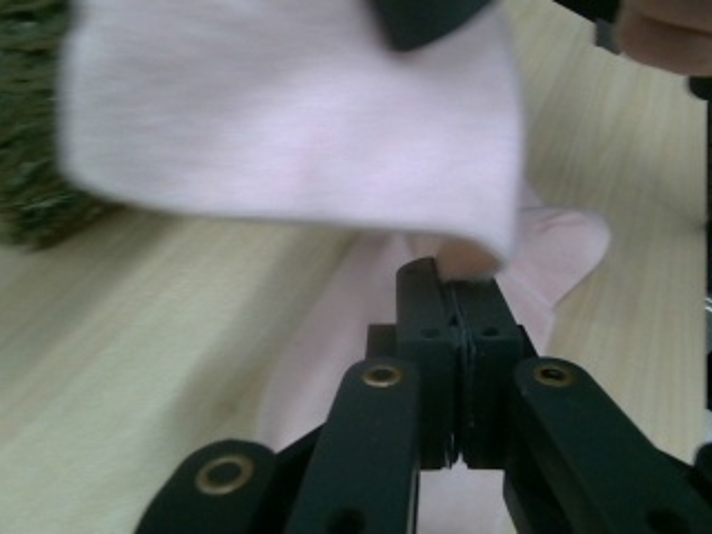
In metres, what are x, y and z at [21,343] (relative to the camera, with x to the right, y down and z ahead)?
(-0.090, 0.021, 0.137)

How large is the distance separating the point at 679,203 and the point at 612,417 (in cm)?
24.5

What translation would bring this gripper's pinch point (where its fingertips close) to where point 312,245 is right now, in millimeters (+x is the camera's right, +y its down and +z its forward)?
(-34, -15, 65)

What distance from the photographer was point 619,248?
8.57 inches

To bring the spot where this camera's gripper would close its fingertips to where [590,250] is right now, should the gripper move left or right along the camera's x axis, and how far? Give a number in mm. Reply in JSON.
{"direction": "right", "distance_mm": 74}

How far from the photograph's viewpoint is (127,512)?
12.0 centimetres

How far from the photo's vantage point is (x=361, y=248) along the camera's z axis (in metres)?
0.182

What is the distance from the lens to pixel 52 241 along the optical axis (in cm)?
15.6

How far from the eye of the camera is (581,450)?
0.055 m

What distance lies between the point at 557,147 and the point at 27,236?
0.235 m

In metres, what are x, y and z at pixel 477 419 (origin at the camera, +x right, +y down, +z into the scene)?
(0.020, 0.026, 0.080)

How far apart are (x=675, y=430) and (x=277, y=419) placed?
0.143 metres

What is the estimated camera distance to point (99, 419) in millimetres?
131

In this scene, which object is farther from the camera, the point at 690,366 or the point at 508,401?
the point at 690,366

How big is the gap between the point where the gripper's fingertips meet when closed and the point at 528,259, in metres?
0.091

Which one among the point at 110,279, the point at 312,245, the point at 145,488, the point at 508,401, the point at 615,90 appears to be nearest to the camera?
the point at 508,401

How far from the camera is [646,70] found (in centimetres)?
33.9

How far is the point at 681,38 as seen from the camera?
12.4 cm

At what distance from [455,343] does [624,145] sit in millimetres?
251

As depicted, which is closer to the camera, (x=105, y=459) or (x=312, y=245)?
(x=105, y=459)

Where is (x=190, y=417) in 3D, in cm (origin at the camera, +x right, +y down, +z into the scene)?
(-4.5, 4.1, 13.5)

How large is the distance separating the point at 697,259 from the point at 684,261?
0.010 m

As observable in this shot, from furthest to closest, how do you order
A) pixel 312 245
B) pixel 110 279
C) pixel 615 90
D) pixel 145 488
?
pixel 615 90 → pixel 312 245 → pixel 110 279 → pixel 145 488

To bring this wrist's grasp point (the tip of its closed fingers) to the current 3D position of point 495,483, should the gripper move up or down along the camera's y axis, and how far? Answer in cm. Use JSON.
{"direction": "down", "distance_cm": 5.8}

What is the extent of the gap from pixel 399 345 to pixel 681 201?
0.820 feet

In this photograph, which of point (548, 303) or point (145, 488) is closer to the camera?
point (145, 488)

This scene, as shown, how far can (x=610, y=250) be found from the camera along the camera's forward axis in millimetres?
215
